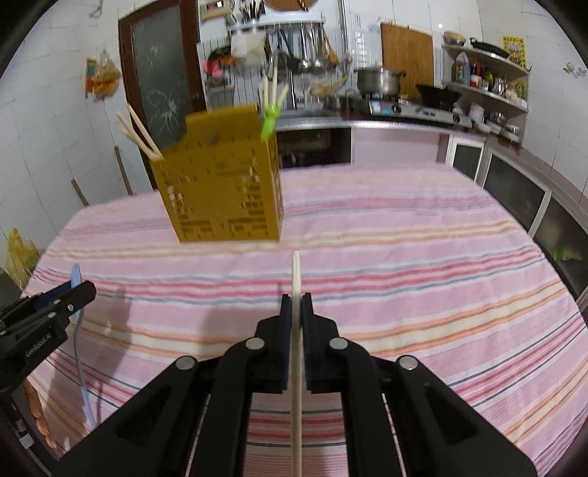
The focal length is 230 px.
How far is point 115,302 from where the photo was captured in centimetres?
21.7

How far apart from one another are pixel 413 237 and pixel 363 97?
1102 mm

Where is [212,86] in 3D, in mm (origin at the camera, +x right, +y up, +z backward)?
(-474, 893, -1020)

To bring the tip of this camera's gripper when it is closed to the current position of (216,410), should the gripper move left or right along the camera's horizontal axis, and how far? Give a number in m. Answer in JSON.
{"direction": "left", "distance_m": 0.021}

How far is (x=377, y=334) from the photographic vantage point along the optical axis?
176 millimetres

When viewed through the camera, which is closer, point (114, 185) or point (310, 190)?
point (310, 190)

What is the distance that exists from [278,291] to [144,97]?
69.85 inches

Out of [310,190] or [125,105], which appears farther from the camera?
[125,105]

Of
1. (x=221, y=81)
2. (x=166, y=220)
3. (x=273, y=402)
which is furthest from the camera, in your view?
(x=221, y=81)

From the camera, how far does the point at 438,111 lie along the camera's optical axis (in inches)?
35.14

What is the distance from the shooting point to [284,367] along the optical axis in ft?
0.224

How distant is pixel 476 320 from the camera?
6.32 inches

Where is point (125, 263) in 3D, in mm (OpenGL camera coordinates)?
(-254, -34, -270)

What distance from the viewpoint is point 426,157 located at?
3.476 ft

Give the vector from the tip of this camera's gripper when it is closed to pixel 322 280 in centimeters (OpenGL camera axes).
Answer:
(2.7, -0.4, -10.0)

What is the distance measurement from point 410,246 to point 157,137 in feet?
5.873

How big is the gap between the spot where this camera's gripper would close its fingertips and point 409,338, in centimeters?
11.7

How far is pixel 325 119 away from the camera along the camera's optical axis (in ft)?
2.978

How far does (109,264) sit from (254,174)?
276 mm

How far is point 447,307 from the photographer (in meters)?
0.181

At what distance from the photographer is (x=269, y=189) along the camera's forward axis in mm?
247

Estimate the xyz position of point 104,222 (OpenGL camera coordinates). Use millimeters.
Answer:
(-420, 42, -369)

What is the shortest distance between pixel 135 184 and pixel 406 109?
80.08 inches

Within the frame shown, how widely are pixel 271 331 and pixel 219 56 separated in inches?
59.88

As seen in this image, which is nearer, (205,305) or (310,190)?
(205,305)

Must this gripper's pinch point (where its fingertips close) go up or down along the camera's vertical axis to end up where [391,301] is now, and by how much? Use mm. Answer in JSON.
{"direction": "down", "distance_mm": 22}

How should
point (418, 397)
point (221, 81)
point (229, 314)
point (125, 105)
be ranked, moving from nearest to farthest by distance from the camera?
point (418, 397)
point (229, 314)
point (221, 81)
point (125, 105)
